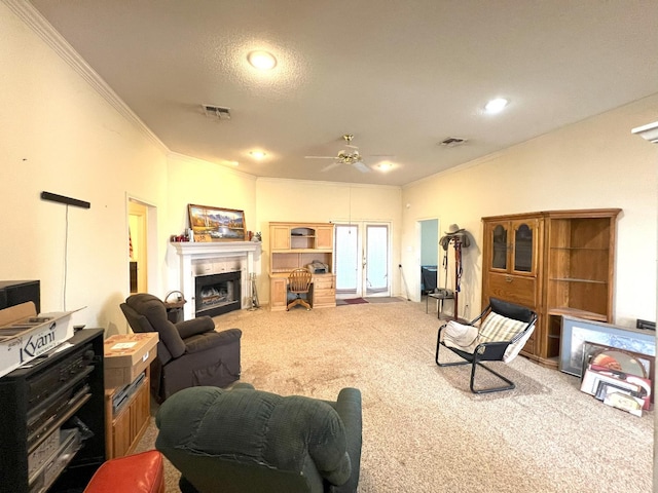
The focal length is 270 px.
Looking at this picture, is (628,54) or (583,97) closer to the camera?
(628,54)

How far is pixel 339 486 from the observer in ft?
3.60

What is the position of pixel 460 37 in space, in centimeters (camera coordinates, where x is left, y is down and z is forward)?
(-93, -148, 188)

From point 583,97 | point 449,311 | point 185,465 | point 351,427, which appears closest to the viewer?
point 185,465

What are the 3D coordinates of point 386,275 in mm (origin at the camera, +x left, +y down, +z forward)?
(-1566, 804, 7285)

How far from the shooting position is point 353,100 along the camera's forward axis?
2.74m

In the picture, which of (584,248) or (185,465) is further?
(584,248)

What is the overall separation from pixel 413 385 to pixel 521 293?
203 centimetres

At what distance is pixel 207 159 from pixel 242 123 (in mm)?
1954

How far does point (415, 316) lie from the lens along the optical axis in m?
5.33

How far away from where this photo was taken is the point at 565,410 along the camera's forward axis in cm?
240

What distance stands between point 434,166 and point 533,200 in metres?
1.94

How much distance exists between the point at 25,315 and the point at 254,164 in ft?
14.2

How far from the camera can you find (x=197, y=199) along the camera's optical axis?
496 centimetres

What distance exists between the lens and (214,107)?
9.49 ft

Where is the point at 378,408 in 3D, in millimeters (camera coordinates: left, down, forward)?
(-458, 1486, 2436)

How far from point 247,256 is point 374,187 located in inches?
145

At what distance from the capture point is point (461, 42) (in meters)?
1.93

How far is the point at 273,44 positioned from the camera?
6.43ft

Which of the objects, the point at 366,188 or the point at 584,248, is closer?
the point at 584,248

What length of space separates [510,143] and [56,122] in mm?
5117

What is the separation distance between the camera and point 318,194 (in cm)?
665

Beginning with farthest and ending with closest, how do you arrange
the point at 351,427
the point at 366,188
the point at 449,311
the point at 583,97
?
the point at 366,188, the point at 449,311, the point at 583,97, the point at 351,427
